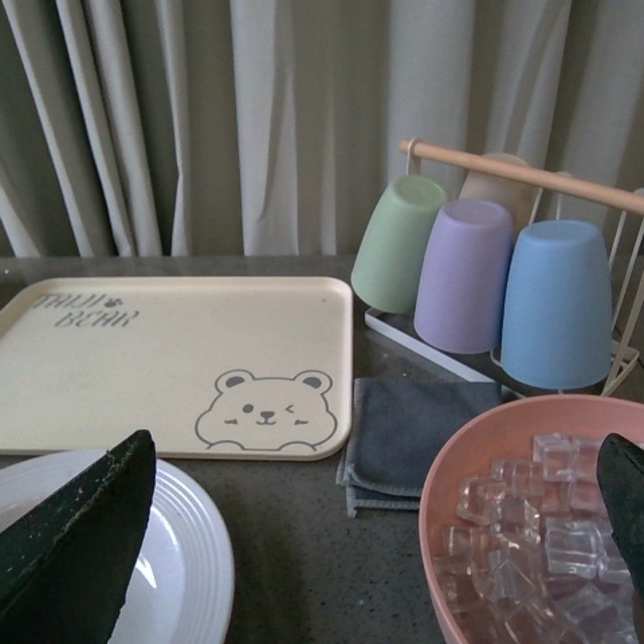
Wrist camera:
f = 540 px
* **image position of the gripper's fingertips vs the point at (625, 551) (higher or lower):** Higher.
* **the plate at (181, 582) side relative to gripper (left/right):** Left.
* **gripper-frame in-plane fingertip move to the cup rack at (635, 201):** Right by 200 millimetres, down by 39 millimetres.
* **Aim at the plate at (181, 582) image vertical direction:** Down.
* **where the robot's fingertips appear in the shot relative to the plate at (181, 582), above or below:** Above.
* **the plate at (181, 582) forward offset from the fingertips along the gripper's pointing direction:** 110 millimetres.
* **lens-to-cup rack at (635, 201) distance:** 367 millimetres.
